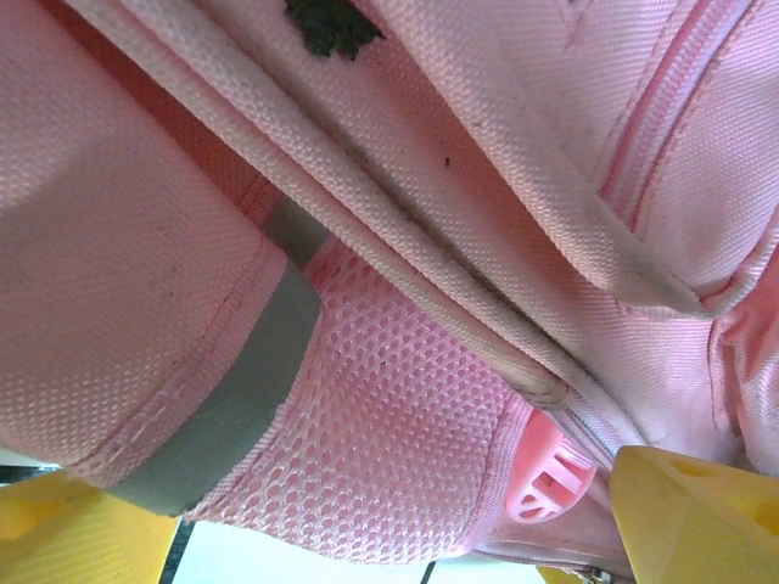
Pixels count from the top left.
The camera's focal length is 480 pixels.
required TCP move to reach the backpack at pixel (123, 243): 3.4 cm left / 5.2 cm up / 1.4 cm back
